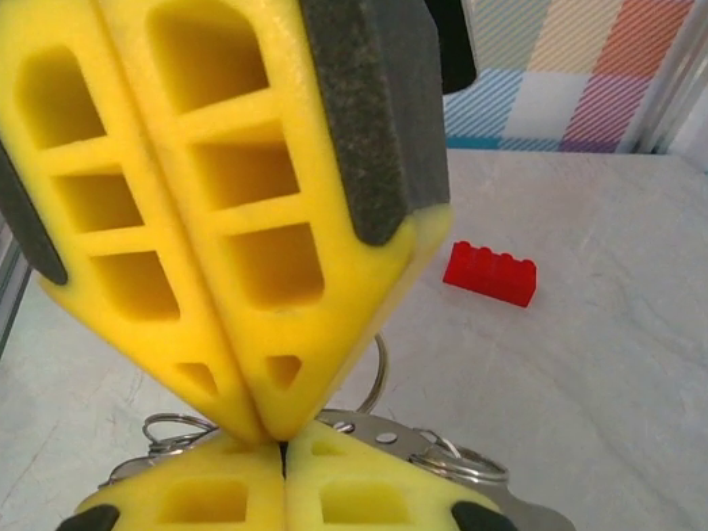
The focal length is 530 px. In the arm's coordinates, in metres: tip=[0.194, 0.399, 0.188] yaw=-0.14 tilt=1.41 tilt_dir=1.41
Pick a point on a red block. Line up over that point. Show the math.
Red block: pixel (486, 272)
Where the gripper would land: (285, 449)
Offset right in the image ≈ 0.171 m
Offset up in the image ≈ 0.258 m
Image right, in the arm's axes = (cos(yaw), sin(yaw)) = (cos(-0.14), sin(-0.14)) = (0.990, -0.140)
Image up, in the arm's axes = (-sin(yaw), cos(yaw)) = (0.140, 0.990)
Move = offset right × image right + offset up × image up = 0.171 × (0.990, -0.140) + 0.258 × (0.140, 0.990) = (0.205, 0.231) m
Goal = tip + move = (0.194, 0.399) + (0.205, 0.231) = (0.399, 0.630) m
Length of the move = √(0.205² + 0.231²) = 0.309 m
Lined up to begin with (within 0.02 m)? 0.309 ≥ 0.02, so no
